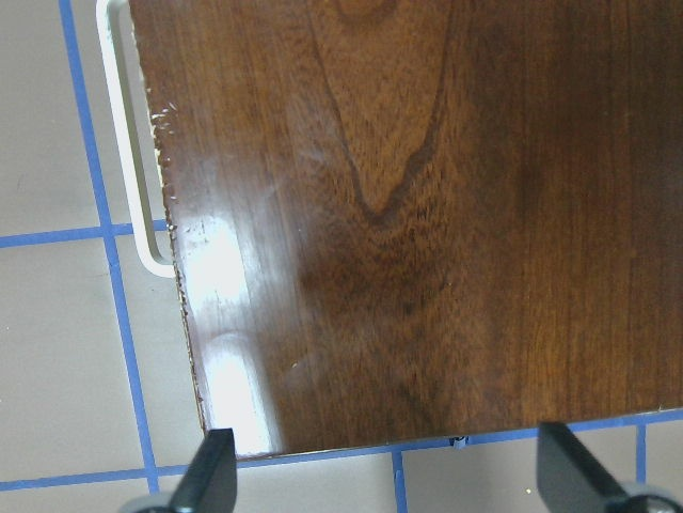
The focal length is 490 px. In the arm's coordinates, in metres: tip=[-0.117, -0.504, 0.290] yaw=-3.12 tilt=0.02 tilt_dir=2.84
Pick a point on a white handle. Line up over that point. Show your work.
White handle: pixel (155, 262)
Spot straight below the gripper: (367, 351)
Error right in the image: about -0.122 m
Error up in the image: about 0.042 m
Image right, in the arm's axes = (cos(yaw), sin(yaw)) = (cos(-3.12), sin(-3.12)) = (-1.000, -0.022)
Image up, in the arm's axes = (-sin(yaw), cos(yaw)) = (0.022, -1.000)
Move = error right * image right + error up * image up = -0.122 * (-1.000, -0.022) + 0.042 * (0.022, -1.000) = (0.123, -0.039) m
Target = tip + move = (-0.117, -0.504) + (0.123, -0.039) = (0.006, -0.543) m
Length of the move = sqrt(0.123^2 + (-0.039)^2) = 0.129 m
Already lined up (within 0.02 m)? 0.129 >= 0.02, so no
